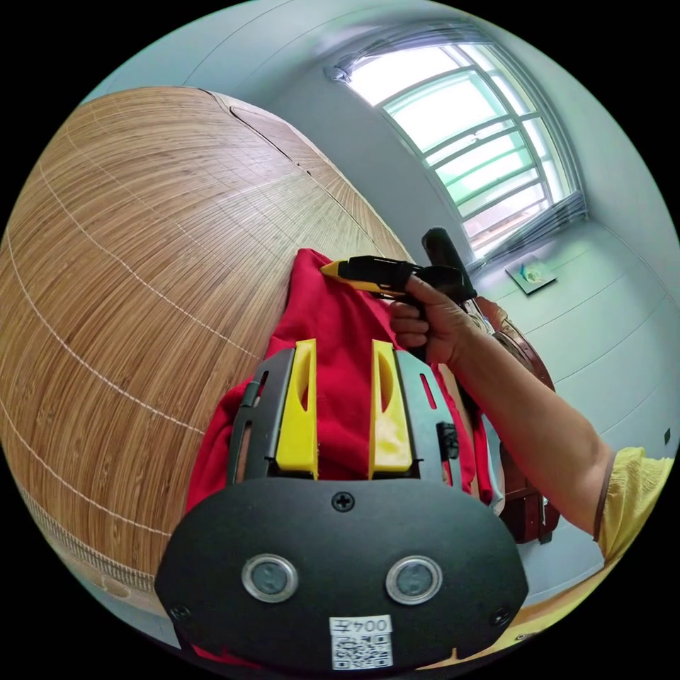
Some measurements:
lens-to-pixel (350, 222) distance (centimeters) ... 58.9
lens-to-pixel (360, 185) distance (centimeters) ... 172.6
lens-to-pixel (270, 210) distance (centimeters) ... 27.1
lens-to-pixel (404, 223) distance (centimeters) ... 201.3
